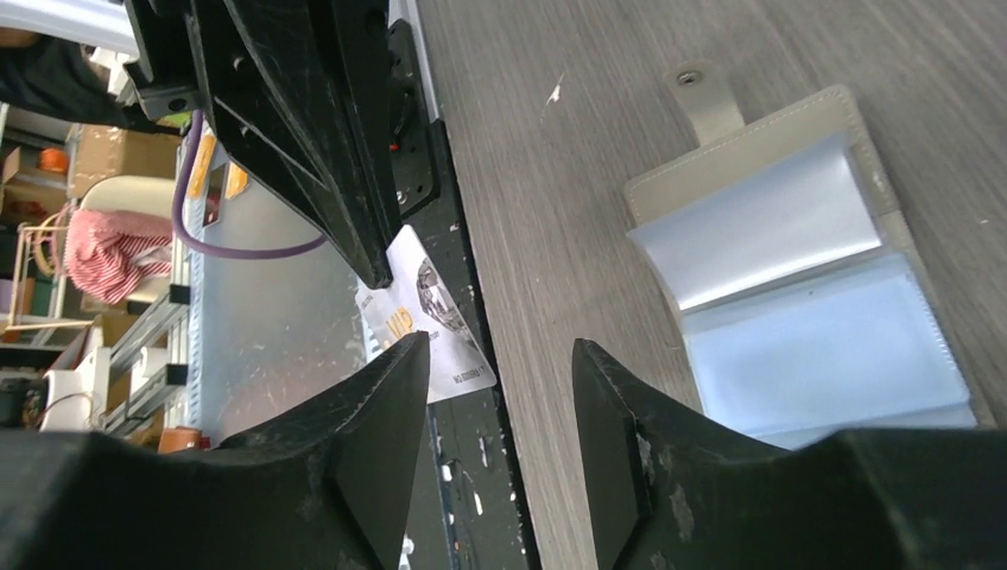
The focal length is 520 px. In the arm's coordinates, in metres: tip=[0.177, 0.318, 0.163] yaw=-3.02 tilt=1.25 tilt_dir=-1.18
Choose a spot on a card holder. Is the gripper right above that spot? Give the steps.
Card holder: pixel (760, 140)
Spot straight below the gripper: (495, 344)
Offset right in the image ≈ 0.059 m
Offset up in the image ≈ 0.100 m
Image right, in the arm's axes = (cos(yaw), sin(yaw)) = (cos(-3.02), sin(-3.02)) = (-0.993, -0.121)
Image up, in the arm's axes = (-sin(yaw), cos(yaw)) = (0.121, -0.993)
Move = offset right * image right + offset up * image up = 0.059 * (-0.993, -0.121) + 0.100 * (0.121, -0.993) = (-0.046, -0.106) m
Goal = tip + move = (0.177, 0.318) + (-0.046, -0.106) = (0.131, 0.212) m
Length of the move = sqrt((-0.046)^2 + (-0.106)^2) = 0.116 m
Lined up (within 0.02 m)? 0.116 >= 0.02, so no
